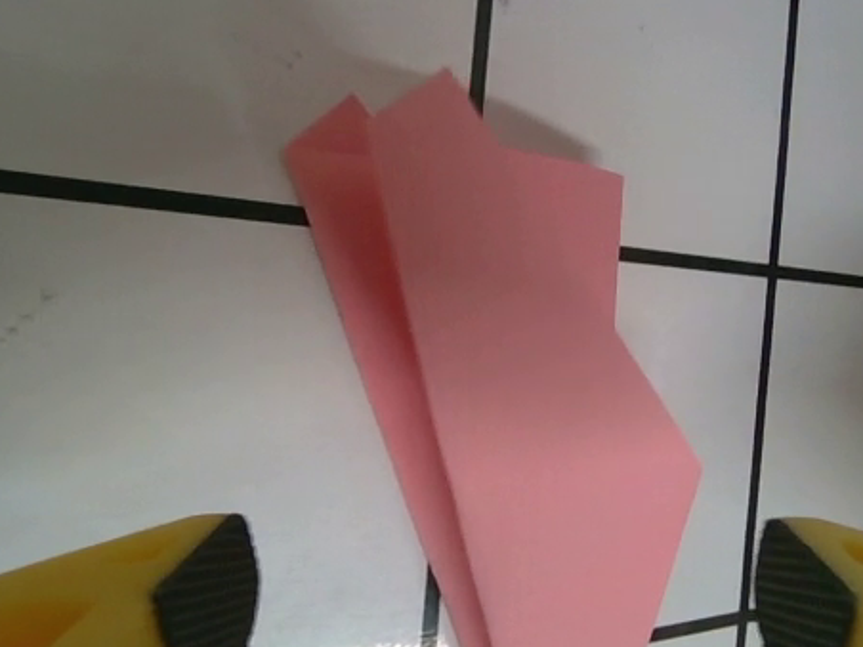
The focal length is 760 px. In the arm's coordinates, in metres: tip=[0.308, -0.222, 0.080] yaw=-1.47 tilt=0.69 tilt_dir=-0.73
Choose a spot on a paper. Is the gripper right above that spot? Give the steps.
Paper: at (547, 470)
Spot straight below the gripper: (323, 436)
Offset right in the picture ≈ 0.042 m
Offset up in the picture ≈ -0.008 m
Picture right, in the arm's axes = (cos(yaw), sin(yaw)) = (cos(-1.47), sin(-1.47)) = (0.101, -0.995)
Picture up, in the arm's axes = (-sin(yaw), cos(yaw)) = (0.995, 0.101)
Move = offset right · picture right + offset up · picture up = 0.042 · (0.101, -0.995) + (-0.008) · (0.995, 0.101) = (-0.004, -0.043) m
New position = tip + move = (0.308, -0.222) + (-0.004, -0.043) = (0.304, -0.265) m
Length of the move = √((-0.004)² + (-0.043)²) = 0.043 m
Lined up (within 0.02 m)? 0.043 ≥ 0.02, so no
